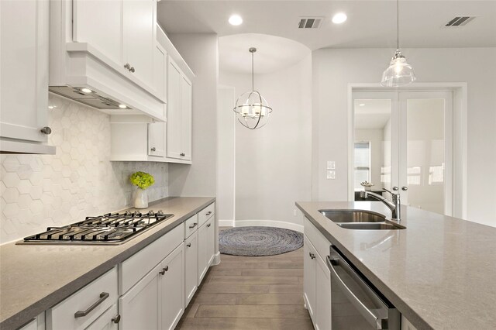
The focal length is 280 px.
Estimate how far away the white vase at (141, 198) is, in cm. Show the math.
Edges: (140, 188), (140, 209)
True size ≈ 17.8 cm
Size in pixels = 209 - 188 = 21 px
Depth = focal length * true size / size in pixels = 280 * 17.8 / 21 = 237.3 cm
